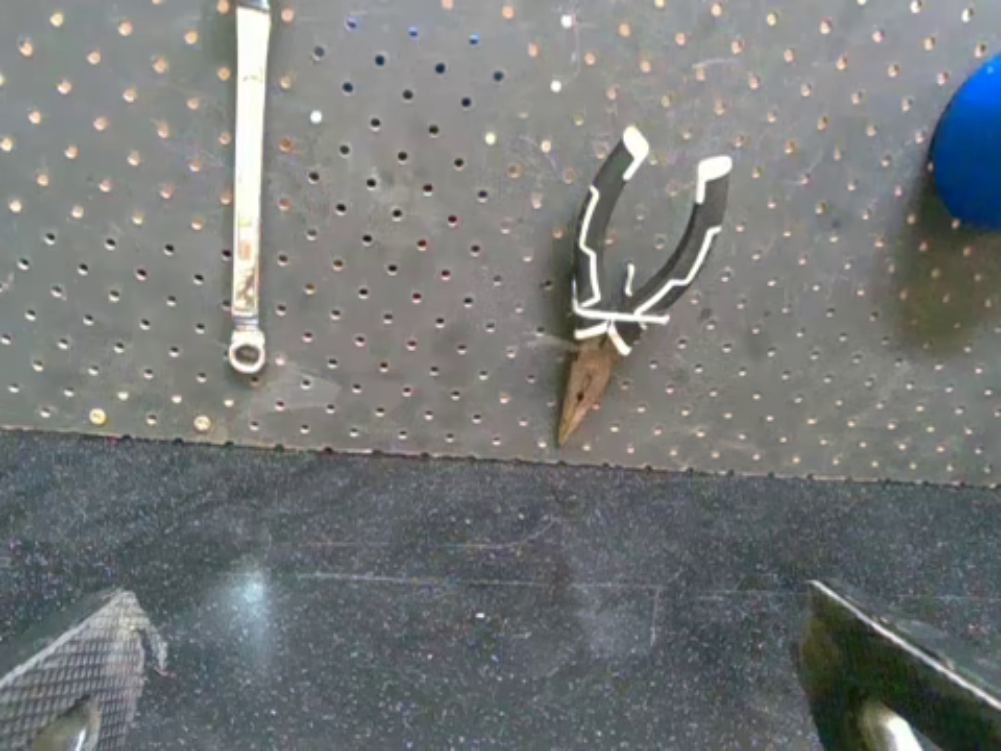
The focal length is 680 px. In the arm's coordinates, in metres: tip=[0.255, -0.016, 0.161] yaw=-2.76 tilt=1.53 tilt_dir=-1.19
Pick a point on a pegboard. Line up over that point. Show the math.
Pegboard: pixel (891, 345)
Where the gripper would land: below the picture
Offset right in the picture: about 0.231 m
Offset up in the picture: about 0.279 m
Picture right, in the arm's axes = (cos(yaw), sin(yaw)) = (cos(-2.76), sin(-2.76)) = (-0.928, -0.372)
Picture up, in the arm's axes = (-sin(yaw), cos(yaw)) = (0.372, -0.928)
Move = offset right * picture right + offset up * picture up = 0.231 * (-0.928, -0.372) + 0.279 * (0.372, -0.928) = (-0.111, -0.345) m
New position = tip + move = (0.255, -0.016) + (-0.111, -0.345) = (0.144, -0.361) m
Distance to move = sqrt((-0.111)^2 + (-0.345)^2) = 0.362 m
Lined up before the move (within 0.02 m)? 0.362 >= 0.02, so no
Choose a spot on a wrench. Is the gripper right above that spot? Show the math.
Wrench: pixel (247, 353)
Where the gripper would land: below the picture
Offset right in the picture: about -0.106 m
Offset up in the picture: about 0.227 m
Picture right, in the arm's axes = (cos(yaw), sin(yaw)) = (cos(-2.76), sin(-2.76)) = (-0.928, -0.372)
Picture up, in the arm's axes = (-sin(yaw), cos(yaw)) = (0.372, -0.928)
Move = offset right * picture right + offset up * picture up = -0.106 * (-0.928, -0.372) + 0.227 * (0.372, -0.928) = (0.183, -0.171) m
New position = tip + move = (0.255, -0.016) + (0.183, -0.171) = (0.438, -0.187) m
Distance to move = sqrt(0.183^2 + (-0.171)^2) = 0.250 m
Lined up (within 0.02 m)? 0.250 >= 0.02, so no
